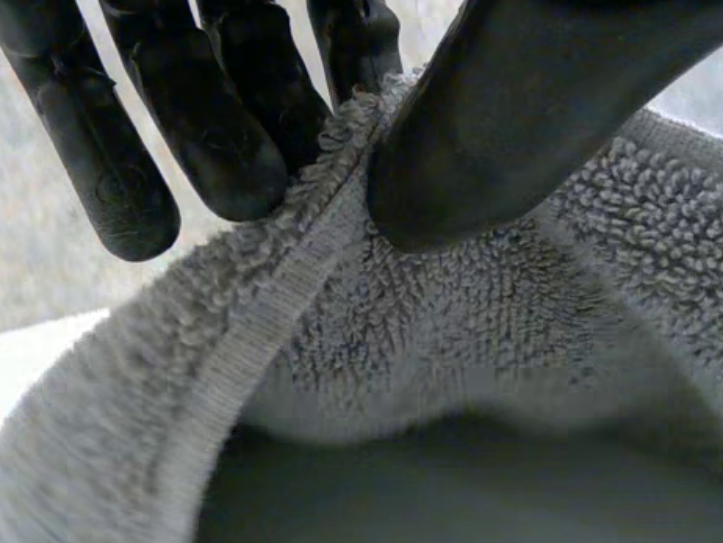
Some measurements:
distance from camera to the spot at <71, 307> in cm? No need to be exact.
60 centimeters

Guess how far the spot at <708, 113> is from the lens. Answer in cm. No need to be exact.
97 centimeters

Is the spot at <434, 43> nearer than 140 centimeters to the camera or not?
yes

